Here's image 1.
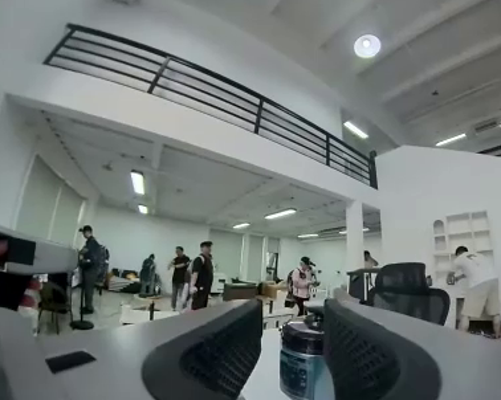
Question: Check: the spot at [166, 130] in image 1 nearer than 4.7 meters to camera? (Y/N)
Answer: Y.

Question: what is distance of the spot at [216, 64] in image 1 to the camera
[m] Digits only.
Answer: 3.63

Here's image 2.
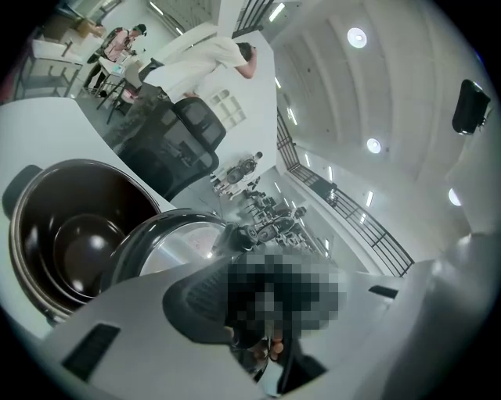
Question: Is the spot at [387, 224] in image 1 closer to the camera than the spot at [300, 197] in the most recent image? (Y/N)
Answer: Y.

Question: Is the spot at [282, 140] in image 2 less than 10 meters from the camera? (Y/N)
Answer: Y.

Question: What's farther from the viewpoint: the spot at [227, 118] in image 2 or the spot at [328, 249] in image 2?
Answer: spot at [328, 249] in image 2

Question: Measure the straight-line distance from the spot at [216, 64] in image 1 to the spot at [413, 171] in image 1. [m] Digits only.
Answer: 4.92

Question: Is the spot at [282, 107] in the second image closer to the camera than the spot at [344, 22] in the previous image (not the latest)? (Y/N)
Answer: N.

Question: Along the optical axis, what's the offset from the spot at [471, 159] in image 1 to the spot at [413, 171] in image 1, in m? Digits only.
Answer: 1.18

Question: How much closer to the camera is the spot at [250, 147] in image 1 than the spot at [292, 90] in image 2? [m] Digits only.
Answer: 1.51

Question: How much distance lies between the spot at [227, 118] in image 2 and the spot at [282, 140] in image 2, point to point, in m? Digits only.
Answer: 3.64

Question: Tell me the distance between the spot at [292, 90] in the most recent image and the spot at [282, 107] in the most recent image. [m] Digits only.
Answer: 1.15

